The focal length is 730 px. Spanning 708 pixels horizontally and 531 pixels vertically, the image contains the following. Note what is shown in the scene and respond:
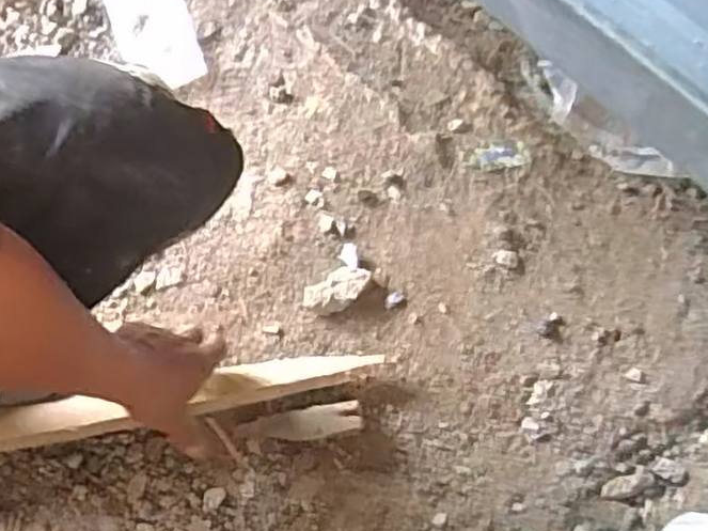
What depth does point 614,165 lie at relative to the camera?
0.736 metres

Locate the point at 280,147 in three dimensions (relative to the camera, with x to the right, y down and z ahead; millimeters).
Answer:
(-75, -116, 726)

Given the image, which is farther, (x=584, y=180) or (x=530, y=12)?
(x=584, y=180)

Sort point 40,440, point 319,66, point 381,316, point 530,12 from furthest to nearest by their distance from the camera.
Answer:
1. point 319,66
2. point 381,316
3. point 40,440
4. point 530,12

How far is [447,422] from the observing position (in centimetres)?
63.5

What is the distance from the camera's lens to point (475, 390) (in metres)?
0.643

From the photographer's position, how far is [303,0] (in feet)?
2.559

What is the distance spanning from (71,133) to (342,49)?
0.436m

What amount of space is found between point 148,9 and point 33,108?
0.470 metres

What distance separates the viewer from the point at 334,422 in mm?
615

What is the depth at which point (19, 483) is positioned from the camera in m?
0.609

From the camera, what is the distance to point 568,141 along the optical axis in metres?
0.741

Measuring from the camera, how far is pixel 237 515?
60.6 centimetres

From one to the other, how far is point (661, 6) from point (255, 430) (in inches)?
16.85

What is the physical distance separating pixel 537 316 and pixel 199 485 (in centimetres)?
33.1

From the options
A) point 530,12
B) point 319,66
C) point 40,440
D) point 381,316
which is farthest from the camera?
point 319,66

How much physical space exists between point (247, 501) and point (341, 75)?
0.423 metres

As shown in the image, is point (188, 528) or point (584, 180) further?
point (584, 180)

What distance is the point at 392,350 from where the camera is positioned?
2.152 feet

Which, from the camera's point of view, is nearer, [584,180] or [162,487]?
[162,487]

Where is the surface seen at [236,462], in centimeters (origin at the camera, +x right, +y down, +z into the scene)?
(-10.3, 17.2, 62.3)

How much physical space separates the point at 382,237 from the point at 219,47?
0.275 meters

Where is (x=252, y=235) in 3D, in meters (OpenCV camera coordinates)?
(-0.099, -0.029, 0.698)
